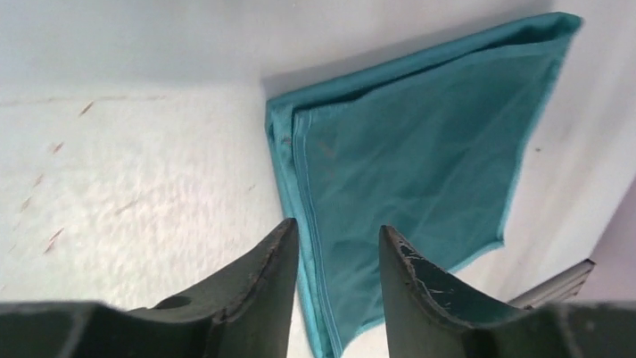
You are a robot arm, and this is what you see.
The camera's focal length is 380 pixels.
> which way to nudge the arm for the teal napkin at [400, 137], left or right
Right
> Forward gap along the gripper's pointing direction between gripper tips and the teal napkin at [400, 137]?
Roughly 3.9 in
